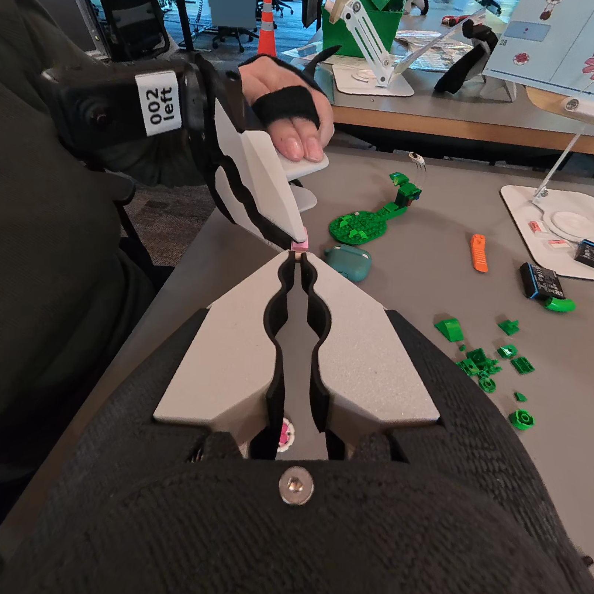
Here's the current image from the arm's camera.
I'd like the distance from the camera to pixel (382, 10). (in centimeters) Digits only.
70.6
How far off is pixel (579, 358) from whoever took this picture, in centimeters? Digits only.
33.3
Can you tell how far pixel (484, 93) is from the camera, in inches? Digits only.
24.1
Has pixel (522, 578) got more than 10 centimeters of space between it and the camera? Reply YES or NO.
NO
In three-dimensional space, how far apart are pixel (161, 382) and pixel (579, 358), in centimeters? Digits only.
43.5
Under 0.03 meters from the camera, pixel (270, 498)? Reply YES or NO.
NO
